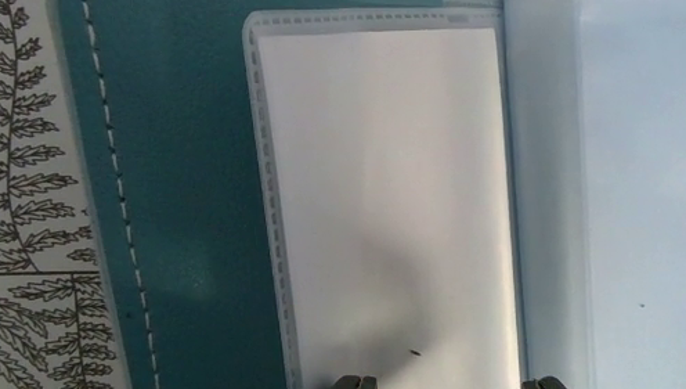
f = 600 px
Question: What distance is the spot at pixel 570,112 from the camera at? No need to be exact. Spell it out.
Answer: eleven centimetres

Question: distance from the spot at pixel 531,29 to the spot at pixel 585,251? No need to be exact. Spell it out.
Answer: five centimetres

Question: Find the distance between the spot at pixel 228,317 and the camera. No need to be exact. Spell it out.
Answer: twelve centimetres

